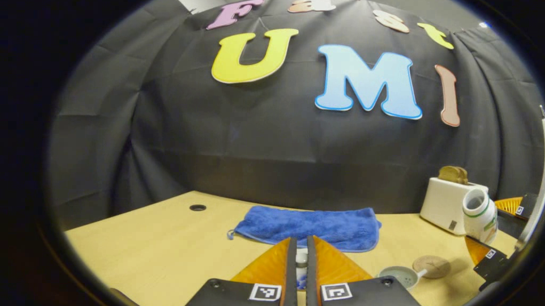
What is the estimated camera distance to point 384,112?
1.727 feet

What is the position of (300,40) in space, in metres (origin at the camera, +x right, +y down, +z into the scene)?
(0.100, -0.610, 0.643)

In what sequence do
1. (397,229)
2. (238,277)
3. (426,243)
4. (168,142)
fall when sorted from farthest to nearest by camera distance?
(168,142) > (397,229) > (426,243) > (238,277)

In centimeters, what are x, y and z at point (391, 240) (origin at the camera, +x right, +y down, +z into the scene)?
(32.0, 27.9, 33.5)

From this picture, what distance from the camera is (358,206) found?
0.569 meters

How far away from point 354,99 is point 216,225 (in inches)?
26.40

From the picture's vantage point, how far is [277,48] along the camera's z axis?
2.025 ft

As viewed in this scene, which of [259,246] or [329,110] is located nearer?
[259,246]

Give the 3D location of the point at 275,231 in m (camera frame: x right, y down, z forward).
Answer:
(0.000, 0.223, 0.395)

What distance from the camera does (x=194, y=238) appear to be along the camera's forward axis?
0.352 meters

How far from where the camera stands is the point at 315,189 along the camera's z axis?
60.6 centimetres

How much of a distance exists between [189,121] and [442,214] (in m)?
1.082

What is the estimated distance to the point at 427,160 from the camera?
1.528ft

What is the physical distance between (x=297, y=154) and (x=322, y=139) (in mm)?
108

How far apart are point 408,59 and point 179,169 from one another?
1218 millimetres

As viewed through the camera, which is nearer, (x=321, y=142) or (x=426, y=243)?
(x=426, y=243)

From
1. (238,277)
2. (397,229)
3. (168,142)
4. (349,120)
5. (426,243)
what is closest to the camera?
(238,277)

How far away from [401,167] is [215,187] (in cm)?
76.8

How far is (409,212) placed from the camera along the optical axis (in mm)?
498

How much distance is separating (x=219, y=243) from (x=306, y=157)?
43.1cm

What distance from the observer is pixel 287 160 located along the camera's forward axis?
632 millimetres

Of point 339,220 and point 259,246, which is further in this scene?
point 339,220

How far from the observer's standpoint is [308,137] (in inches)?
24.11
